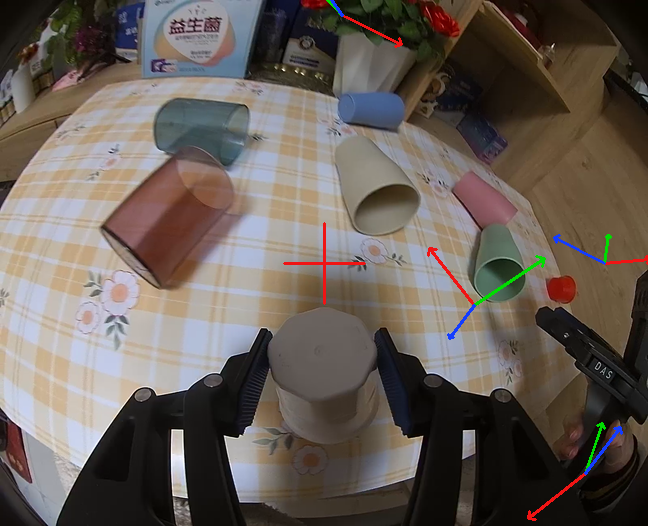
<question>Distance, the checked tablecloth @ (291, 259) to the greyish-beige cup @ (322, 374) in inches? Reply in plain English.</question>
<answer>approx 5.3 inches</answer>
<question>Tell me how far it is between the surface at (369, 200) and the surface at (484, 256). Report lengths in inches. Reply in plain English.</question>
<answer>Approximately 6.2 inches.</answer>
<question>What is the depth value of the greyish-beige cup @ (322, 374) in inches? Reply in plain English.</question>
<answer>The depth is 3.7 inches.</answer>
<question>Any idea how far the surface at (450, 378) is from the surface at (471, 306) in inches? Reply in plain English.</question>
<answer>My estimate is 3.9 inches.</answer>
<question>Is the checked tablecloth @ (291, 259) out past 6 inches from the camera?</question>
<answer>Yes</answer>
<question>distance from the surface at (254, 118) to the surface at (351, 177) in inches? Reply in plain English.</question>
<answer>About 7.6 inches.</answer>
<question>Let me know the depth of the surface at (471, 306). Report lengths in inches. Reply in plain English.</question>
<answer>It's 10.4 inches away.</answer>
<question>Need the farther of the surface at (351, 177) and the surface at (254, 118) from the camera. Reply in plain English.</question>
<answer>The surface at (254, 118), by depth.</answer>
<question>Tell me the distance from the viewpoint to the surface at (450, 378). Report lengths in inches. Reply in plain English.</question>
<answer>Depth: 8.3 inches.</answer>
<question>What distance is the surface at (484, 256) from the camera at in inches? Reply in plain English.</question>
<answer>About 10.2 inches from the camera.</answer>
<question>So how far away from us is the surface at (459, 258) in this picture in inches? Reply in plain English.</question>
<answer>Depth: 11.7 inches.</answer>
